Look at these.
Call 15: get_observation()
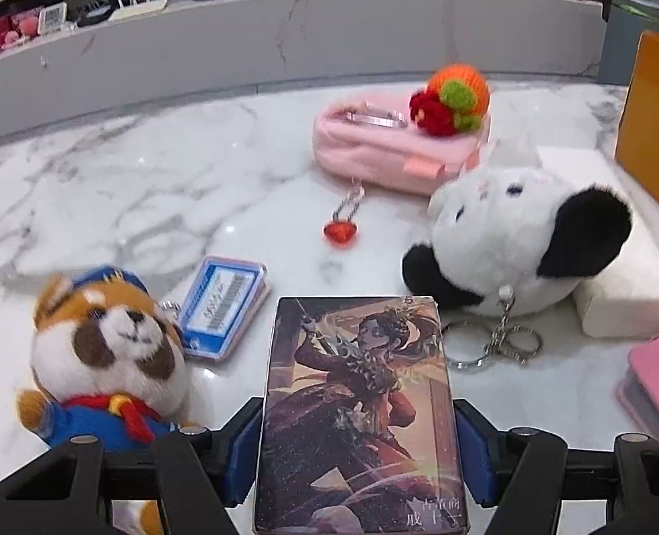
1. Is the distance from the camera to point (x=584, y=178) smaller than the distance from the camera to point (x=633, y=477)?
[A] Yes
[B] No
[B] No
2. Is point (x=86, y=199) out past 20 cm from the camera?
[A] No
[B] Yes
[B] Yes
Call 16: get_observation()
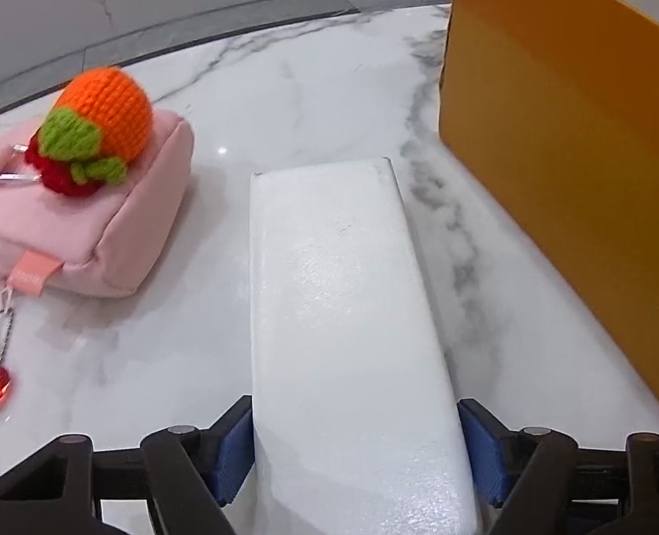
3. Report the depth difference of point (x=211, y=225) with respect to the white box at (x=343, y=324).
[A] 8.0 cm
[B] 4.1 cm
[A] 8.0 cm
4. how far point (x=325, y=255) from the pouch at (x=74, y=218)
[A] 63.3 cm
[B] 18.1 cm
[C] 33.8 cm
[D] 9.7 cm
[D] 9.7 cm
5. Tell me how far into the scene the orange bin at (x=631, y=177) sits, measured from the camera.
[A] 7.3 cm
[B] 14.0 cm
[B] 14.0 cm
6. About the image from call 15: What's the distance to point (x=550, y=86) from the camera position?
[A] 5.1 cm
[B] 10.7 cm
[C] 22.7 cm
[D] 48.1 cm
[D] 48.1 cm
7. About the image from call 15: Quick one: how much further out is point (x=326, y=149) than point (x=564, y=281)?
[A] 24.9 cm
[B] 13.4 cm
[B] 13.4 cm
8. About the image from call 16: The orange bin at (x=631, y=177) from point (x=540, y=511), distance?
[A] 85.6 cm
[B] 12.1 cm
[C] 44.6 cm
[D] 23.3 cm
[B] 12.1 cm
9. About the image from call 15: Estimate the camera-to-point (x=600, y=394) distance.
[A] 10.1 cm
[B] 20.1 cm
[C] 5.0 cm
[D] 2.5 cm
[B] 20.1 cm
